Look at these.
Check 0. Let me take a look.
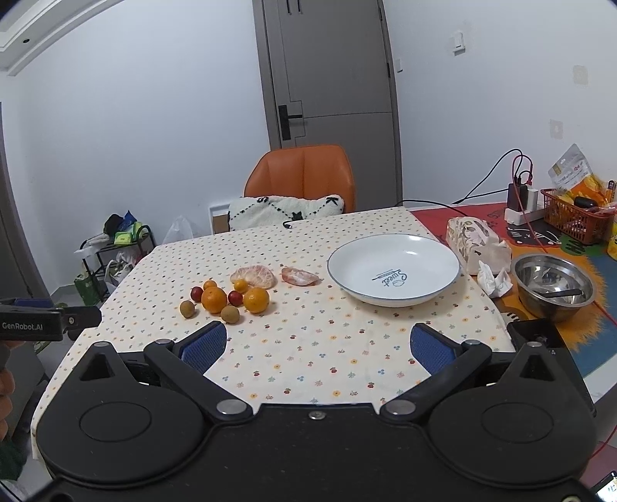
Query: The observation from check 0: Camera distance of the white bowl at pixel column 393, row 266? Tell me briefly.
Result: 0.48 m, roughly.
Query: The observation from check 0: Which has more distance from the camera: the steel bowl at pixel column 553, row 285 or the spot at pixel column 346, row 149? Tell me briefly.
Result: Looks like the spot at pixel column 346, row 149.
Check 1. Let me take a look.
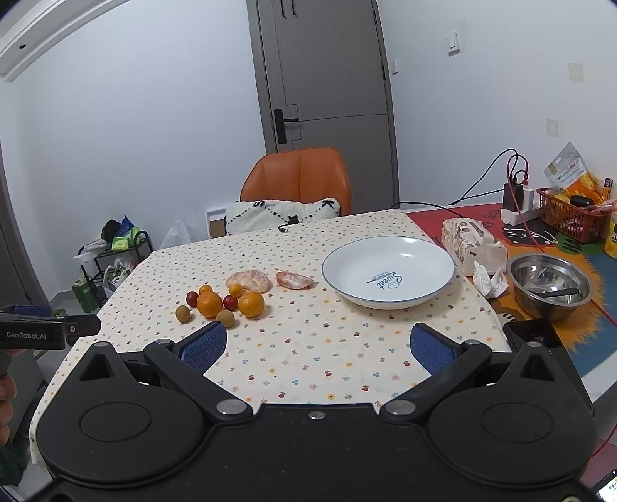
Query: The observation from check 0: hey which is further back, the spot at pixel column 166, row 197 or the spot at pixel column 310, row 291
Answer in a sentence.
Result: The spot at pixel column 166, row 197 is the more distant one.
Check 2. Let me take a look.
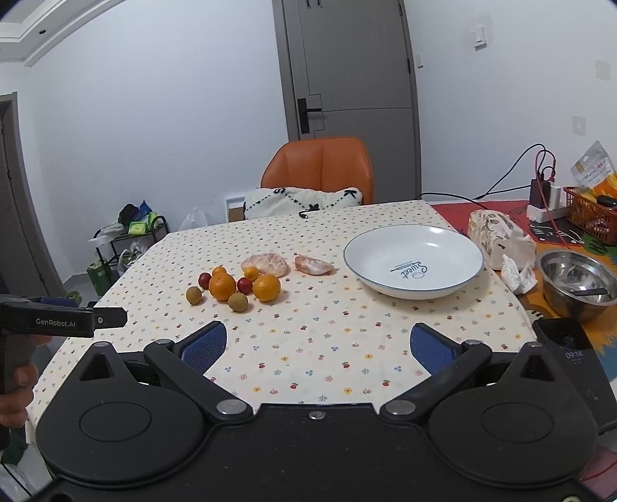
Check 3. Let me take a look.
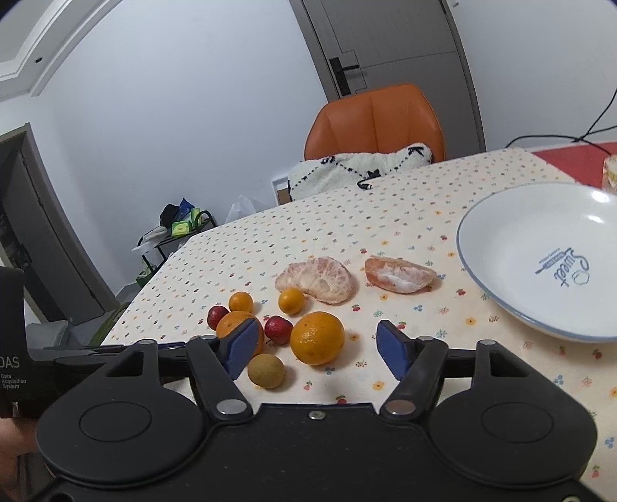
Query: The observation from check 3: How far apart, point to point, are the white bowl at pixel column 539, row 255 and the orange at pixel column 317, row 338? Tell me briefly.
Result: About 0.20 m.
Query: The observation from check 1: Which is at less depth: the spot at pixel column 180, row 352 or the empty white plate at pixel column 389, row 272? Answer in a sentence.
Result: The closer one is the spot at pixel column 180, row 352.
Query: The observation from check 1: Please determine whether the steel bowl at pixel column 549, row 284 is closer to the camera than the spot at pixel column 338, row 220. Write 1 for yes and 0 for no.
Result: 1
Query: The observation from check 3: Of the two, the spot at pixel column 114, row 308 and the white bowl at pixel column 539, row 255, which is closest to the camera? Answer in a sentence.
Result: Pretty sure it's the white bowl at pixel column 539, row 255.
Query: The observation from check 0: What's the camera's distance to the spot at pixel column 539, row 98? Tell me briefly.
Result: Maybe 0.59 m.
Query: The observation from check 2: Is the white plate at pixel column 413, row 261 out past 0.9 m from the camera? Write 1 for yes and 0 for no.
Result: 0
